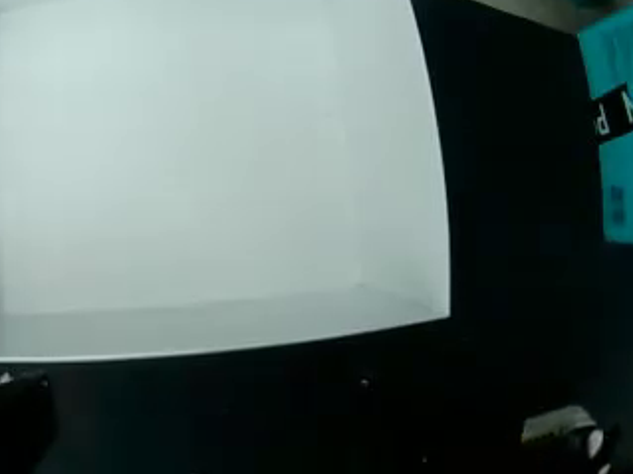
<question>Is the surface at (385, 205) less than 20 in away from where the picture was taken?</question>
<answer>Yes.</answer>
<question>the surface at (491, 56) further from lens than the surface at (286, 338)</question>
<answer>Yes.</answer>
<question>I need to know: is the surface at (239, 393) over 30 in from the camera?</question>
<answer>No.</answer>
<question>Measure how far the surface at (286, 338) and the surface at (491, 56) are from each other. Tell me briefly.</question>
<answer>Estimated: 15.2 in.</answer>
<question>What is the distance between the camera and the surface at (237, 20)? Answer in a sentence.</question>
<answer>The surface at (237, 20) sits about 13.1 in away.</answer>
